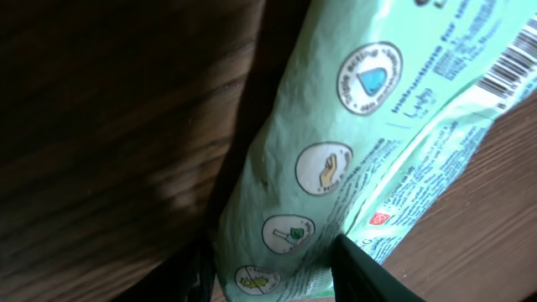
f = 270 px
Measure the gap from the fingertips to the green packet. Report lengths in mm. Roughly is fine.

71

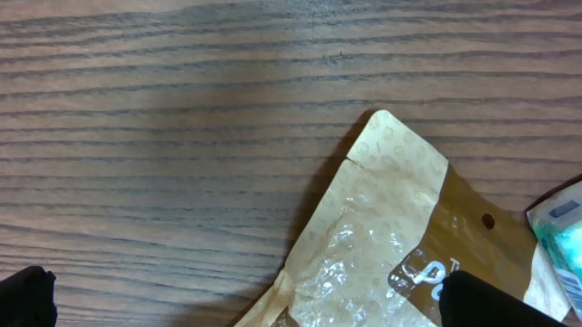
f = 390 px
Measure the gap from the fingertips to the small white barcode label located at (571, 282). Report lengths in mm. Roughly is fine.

173

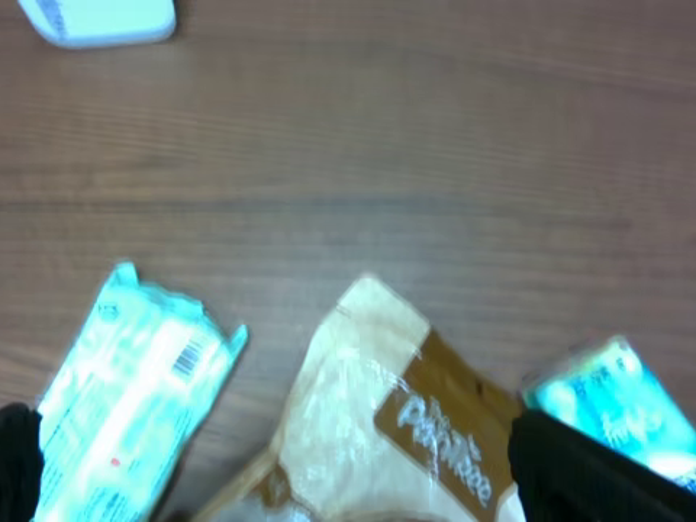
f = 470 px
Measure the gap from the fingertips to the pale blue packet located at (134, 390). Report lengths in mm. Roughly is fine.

150

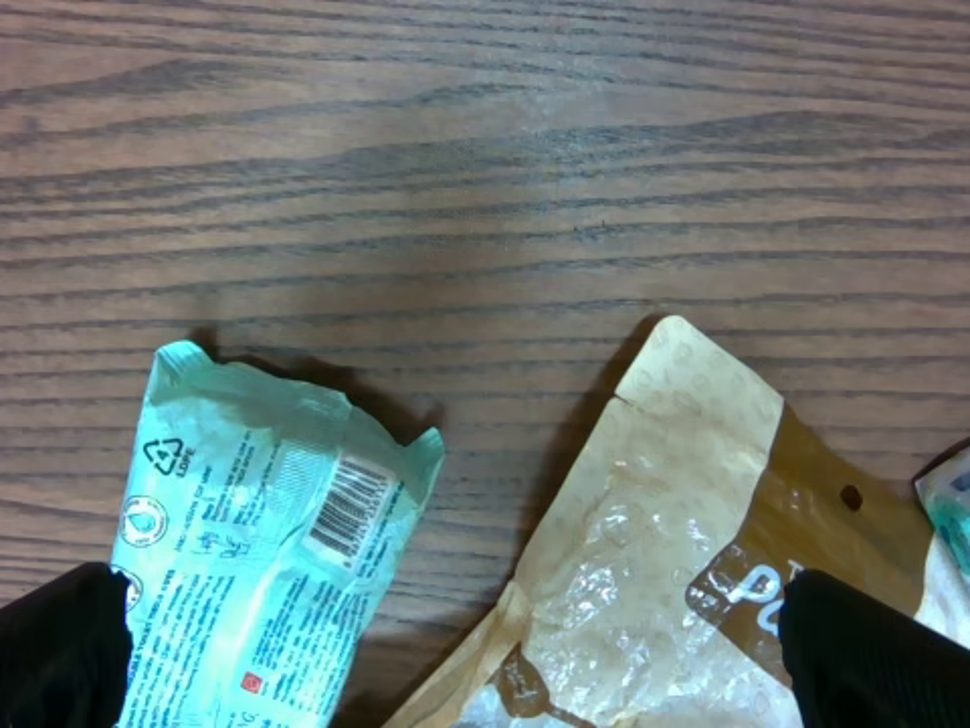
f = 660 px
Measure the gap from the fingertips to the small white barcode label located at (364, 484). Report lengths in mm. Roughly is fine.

78

